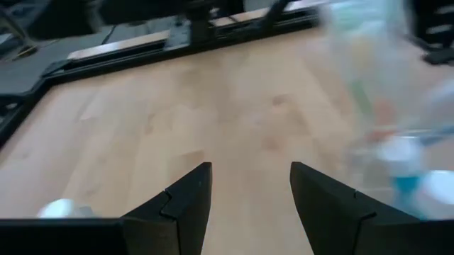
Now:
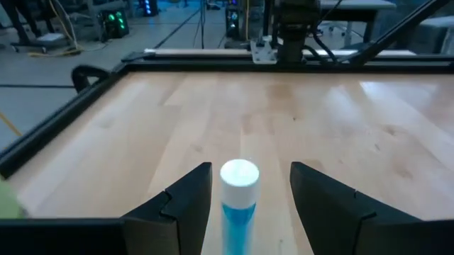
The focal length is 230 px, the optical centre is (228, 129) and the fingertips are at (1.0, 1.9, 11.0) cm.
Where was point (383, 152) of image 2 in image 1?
[262, 127]
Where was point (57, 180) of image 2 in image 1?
out of view
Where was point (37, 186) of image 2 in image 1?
out of view
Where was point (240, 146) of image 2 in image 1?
[138, 150]
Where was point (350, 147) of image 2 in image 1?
[235, 129]
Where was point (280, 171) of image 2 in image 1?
[167, 168]
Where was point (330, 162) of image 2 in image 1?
[212, 150]
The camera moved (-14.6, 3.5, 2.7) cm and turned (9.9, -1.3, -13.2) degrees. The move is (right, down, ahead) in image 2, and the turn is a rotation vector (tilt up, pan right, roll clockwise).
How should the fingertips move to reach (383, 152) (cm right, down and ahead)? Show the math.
Match in image 1: (262, 127)
Lens distortion: small
Corrected for the turn = (262, 127) rotated by (-9.9, 1.3, 13.2) degrees = (263, 175)
Shift in x = 263 − 383 = -120 px
Pixels from centre = 263 − 228 = 35 px
Depth = (focal length × move right − pixels from centre × move ahead) ÷ shift = (230 × (-14.6) − 35 × 2.7) ÷ (-120) = (-3358 − 94.5) ÷ (-120) = -3452.5 ÷ (-120) = 28.8 cm
Right of the camera ≈ 19.6 cm
Down from the camera ≈ 2.9 cm
Offset = (right, down, depth) − fingertips = (19.6, 2.9, 28.8) − (1.0, 1.9, 11.0) = (18.6, 1.0, 17.8) cm
Between the fingers? no
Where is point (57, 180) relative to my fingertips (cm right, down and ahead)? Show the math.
Match in image 1: out of view, so can't triangulate
Estimated depth ≈ 25.0 cm
Right of the camera ≈ -18.9 cm
Down from the camera ≈ 5.6 cm
Offset = (right, down, depth) − fingertips = (-18.9, 5.6, 25.0) − (1.0, 1.9, 11.0) = (-19.9, 3.7, 14.0) cm
Between the fingers? no
